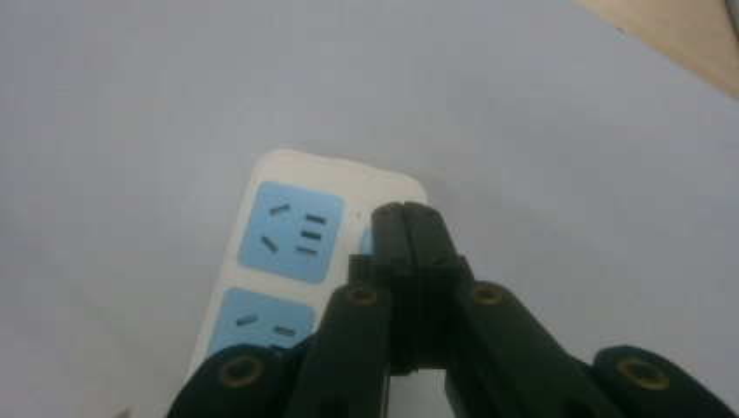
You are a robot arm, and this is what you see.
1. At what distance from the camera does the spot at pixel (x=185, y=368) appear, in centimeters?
16.1 cm
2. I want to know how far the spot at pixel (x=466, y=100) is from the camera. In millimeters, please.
193 mm
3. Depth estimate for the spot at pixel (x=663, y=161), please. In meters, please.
0.186 m
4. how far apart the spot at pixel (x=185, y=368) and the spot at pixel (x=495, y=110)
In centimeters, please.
18.8 cm
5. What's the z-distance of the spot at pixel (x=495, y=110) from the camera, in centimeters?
19.2 cm
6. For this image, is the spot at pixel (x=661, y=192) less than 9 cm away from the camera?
No
